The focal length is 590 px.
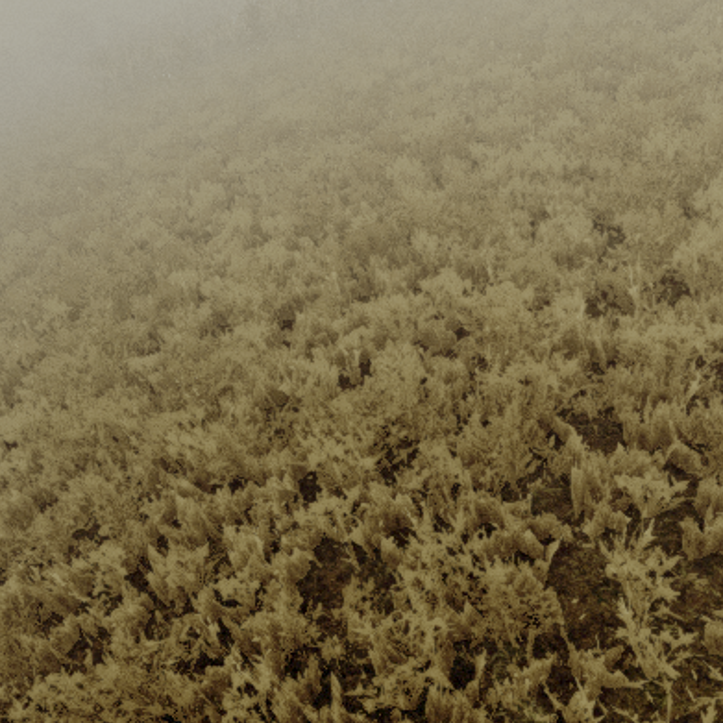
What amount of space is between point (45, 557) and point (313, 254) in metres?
4.56

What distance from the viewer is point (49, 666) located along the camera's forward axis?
12.3 feet

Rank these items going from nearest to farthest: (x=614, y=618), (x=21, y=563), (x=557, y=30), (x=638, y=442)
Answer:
1. (x=614, y=618)
2. (x=638, y=442)
3. (x=21, y=563)
4. (x=557, y=30)

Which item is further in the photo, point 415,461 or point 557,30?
point 557,30

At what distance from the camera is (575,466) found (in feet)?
12.7

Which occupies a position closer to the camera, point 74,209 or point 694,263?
point 694,263

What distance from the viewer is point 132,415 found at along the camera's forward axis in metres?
5.75

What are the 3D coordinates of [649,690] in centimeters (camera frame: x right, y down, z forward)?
(144, 168, 311)

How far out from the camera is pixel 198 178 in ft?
34.7

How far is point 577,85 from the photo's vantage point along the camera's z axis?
9528 mm

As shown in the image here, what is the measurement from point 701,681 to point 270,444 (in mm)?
3376

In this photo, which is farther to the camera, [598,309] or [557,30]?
[557,30]

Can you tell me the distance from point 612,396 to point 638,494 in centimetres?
106

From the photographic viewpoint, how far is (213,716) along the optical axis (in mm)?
3028

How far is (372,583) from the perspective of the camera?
11.8ft

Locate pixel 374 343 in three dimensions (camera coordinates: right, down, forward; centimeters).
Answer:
(9, -16, 585)

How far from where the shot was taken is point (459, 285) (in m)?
5.71

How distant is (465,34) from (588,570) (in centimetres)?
1353

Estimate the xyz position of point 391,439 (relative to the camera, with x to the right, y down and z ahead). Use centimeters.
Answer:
(19, 59, 441)

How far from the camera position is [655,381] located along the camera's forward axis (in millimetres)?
4448

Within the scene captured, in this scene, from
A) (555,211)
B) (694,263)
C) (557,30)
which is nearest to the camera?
(694,263)

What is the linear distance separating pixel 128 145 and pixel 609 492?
1579 centimetres

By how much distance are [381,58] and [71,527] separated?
12486mm
